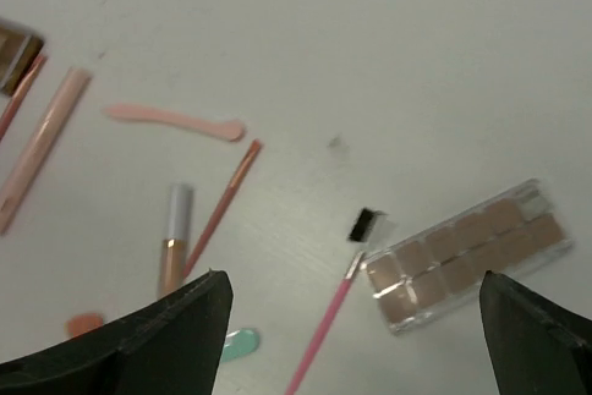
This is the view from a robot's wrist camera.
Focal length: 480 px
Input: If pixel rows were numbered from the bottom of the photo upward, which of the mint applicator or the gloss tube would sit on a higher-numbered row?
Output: the gloss tube
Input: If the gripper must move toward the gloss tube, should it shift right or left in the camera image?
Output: left
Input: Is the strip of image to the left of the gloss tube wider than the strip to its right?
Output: no
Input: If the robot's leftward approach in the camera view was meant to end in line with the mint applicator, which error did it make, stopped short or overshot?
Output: stopped short
